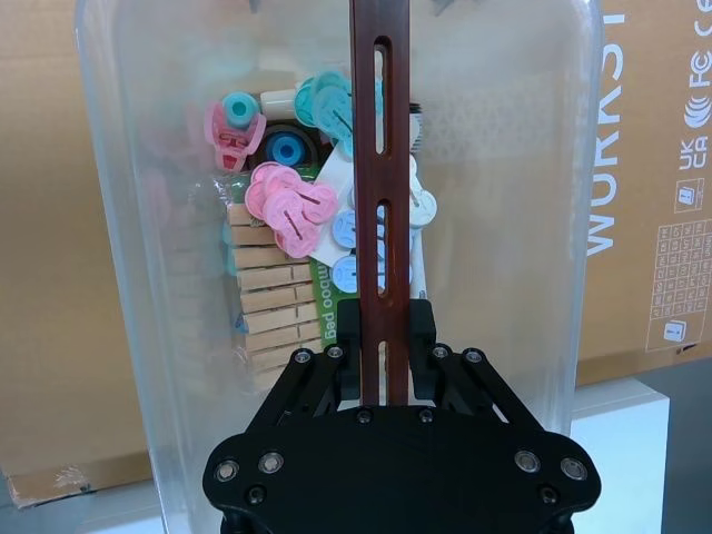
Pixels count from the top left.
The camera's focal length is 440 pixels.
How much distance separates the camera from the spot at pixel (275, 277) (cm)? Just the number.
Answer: 29.8
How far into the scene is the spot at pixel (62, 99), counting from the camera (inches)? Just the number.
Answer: 11.0
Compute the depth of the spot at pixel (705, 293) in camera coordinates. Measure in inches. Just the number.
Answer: 16.2
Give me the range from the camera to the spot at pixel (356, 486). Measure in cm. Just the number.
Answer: 10.2
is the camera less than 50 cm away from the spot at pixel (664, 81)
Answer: Yes
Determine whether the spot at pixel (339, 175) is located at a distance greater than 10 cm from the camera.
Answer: Yes
